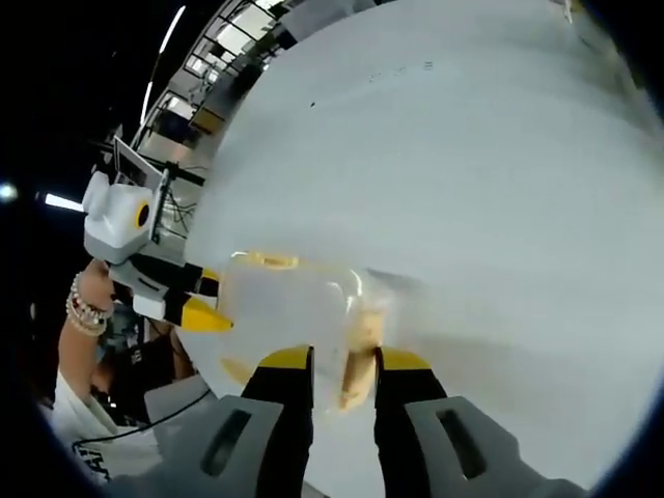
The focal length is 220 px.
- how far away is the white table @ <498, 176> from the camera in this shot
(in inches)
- 6 in
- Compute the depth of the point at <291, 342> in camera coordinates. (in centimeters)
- 23 cm
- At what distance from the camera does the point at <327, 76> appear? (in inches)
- 14 in
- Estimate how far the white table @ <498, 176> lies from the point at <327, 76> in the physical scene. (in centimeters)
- 40 cm
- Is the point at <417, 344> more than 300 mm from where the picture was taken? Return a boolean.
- False
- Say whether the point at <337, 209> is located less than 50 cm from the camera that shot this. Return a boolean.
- True
